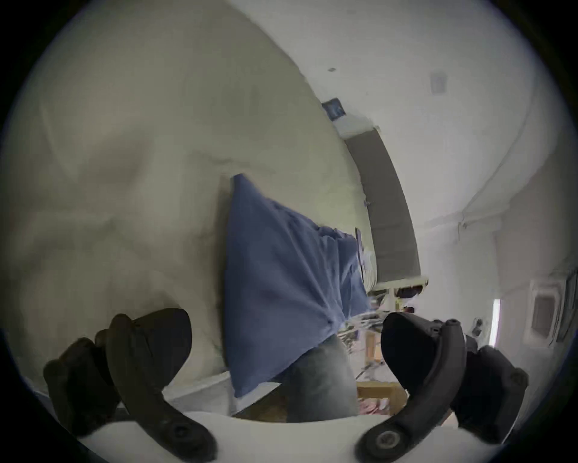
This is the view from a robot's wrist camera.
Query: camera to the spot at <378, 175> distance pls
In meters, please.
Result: 1.02 m
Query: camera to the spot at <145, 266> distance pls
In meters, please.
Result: 0.07 m
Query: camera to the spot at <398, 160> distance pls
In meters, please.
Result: 1.56 m
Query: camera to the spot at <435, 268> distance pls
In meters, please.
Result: 3.96 m
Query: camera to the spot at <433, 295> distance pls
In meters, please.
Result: 3.59 m
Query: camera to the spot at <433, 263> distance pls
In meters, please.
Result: 4.02 m
